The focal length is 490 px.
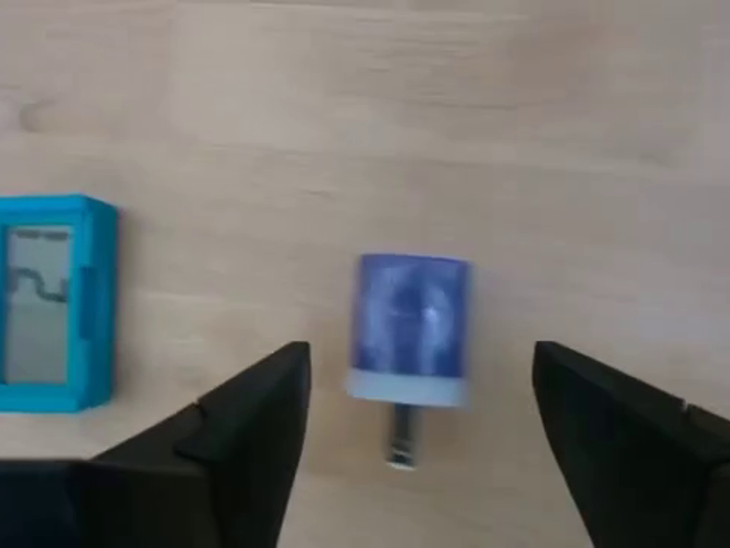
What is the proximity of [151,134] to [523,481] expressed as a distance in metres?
0.156

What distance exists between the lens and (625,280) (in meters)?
0.137

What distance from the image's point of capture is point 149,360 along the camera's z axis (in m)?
0.154

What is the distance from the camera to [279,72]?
0.155 metres

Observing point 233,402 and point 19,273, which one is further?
point 19,273

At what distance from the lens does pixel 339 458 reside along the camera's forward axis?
14.4cm

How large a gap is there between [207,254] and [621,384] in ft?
0.394

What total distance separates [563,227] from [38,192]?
0.550ft

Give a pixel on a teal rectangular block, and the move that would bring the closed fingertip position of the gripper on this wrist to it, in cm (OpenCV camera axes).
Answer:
(38,302), offset (-11.0, -1.1, 3.8)

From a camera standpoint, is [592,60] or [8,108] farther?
[8,108]

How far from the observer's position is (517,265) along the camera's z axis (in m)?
0.141

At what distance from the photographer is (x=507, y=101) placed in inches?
5.71

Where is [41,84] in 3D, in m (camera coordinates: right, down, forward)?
(-0.109, -0.064, 0.166)

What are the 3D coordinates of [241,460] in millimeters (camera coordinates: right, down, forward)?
(-17, 25, 66)

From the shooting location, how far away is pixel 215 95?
0.158 metres

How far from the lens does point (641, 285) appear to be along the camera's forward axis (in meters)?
0.136

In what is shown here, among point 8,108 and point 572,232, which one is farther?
point 8,108

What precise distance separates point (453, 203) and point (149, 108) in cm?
10.3
